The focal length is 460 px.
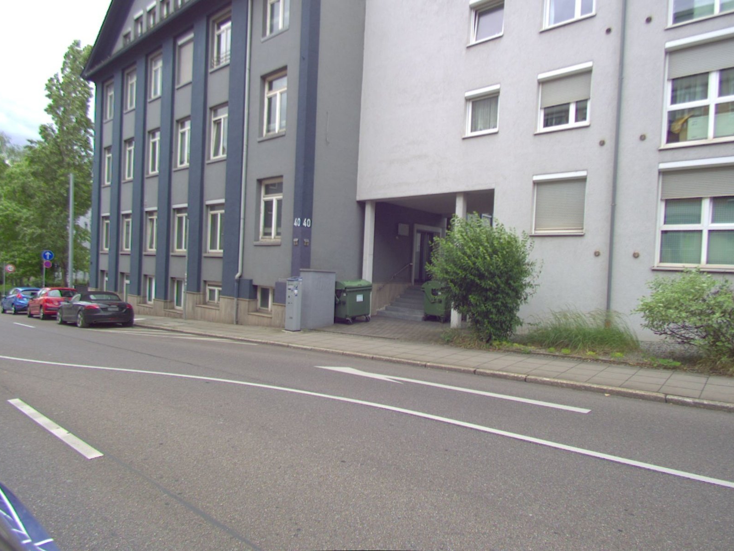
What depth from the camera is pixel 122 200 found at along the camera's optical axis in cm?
2516

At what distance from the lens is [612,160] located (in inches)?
446

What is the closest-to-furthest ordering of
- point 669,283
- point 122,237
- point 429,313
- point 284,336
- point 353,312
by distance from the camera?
point 669,283
point 284,336
point 353,312
point 429,313
point 122,237

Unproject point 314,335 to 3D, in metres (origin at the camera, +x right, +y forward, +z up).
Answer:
(-1.56, 13.72, -1.75)

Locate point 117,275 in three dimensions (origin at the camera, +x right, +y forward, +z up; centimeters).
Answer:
(-1382, 2537, 1)

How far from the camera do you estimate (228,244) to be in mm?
17738

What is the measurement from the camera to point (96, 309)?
1681 cm

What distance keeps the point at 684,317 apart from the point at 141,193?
2338 cm

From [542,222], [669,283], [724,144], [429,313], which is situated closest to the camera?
[669,283]

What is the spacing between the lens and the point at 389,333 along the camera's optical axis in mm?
13769

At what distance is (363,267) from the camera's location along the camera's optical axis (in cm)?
1701

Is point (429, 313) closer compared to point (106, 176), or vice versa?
point (429, 313)

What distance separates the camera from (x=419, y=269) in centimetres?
2083

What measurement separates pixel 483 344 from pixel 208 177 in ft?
45.3

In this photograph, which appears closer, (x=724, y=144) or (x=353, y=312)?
(x=724, y=144)

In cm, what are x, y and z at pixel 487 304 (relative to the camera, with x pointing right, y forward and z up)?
(279, 1058, -66)

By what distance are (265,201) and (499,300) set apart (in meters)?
9.97

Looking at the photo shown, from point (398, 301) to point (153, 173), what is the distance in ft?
46.9

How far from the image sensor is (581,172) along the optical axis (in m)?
11.7

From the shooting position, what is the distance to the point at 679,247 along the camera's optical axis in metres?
10.6

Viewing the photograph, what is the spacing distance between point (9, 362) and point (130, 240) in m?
17.4

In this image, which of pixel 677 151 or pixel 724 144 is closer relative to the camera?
pixel 724 144

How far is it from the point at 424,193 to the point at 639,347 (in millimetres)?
7761
